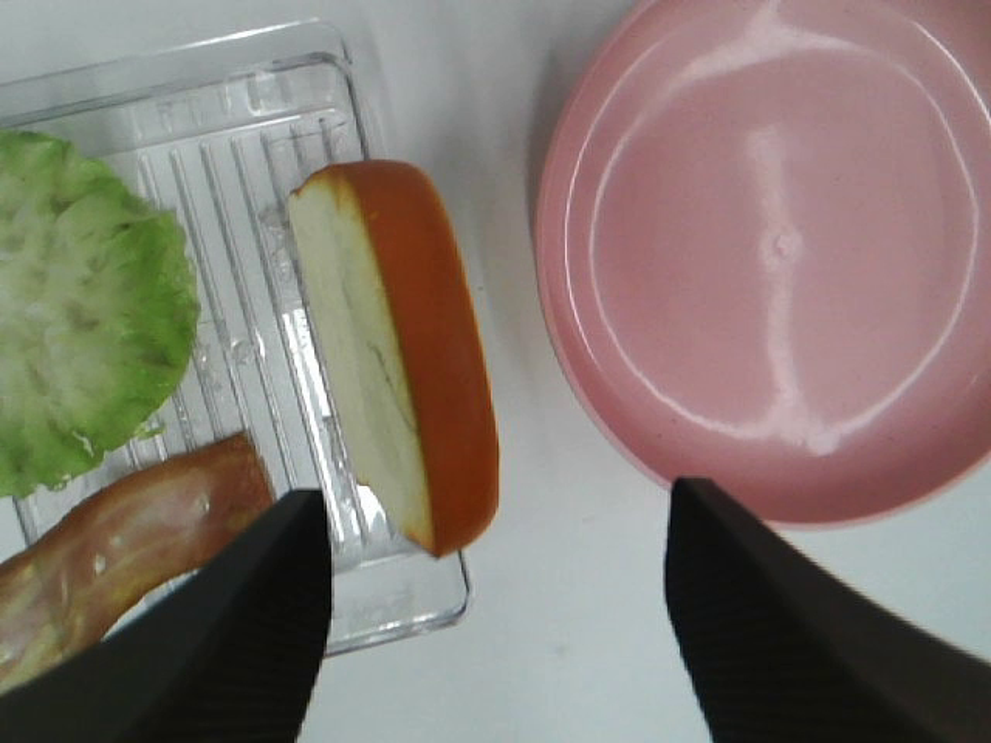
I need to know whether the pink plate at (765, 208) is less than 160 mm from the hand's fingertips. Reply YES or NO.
NO.
